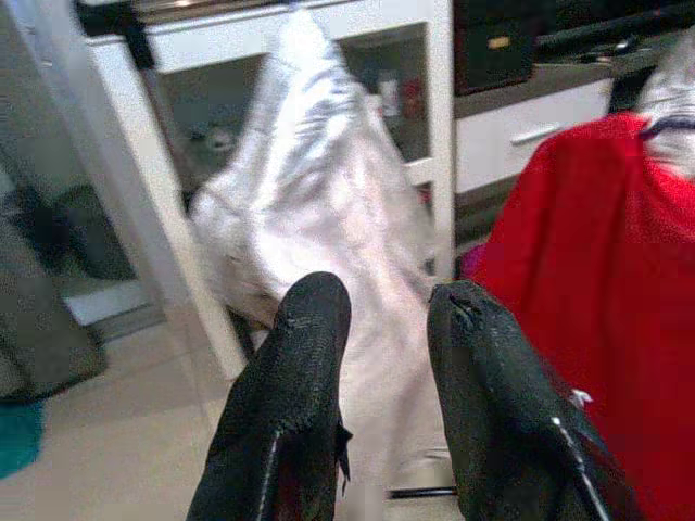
distance camera to the spot at pixel (256, 123) (cm) = 35.3
the spot at pixel (538, 386) distance from the spot at pixel (338, 189) (cm) = 39.8
measured depth of the spot at pixel (338, 189) (cm) = 44.7
range to the spot at pixel (542, 175) (cm) = 40.2
the spot at pixel (266, 126) distance from the spot at pixel (238, 165) (cm) = 4.2
the spot at pixel (561, 177) z-depth (cm) = 39.0
closest to lens, the spot at pixel (238, 165) or the spot at pixel (538, 386) = spot at pixel (538, 386)
